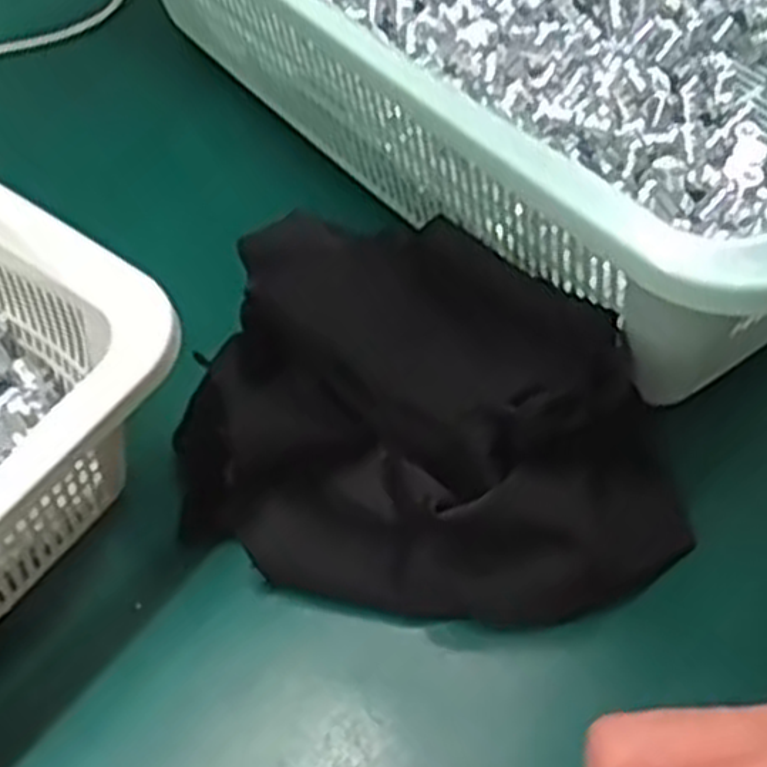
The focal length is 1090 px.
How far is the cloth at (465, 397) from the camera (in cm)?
38.7
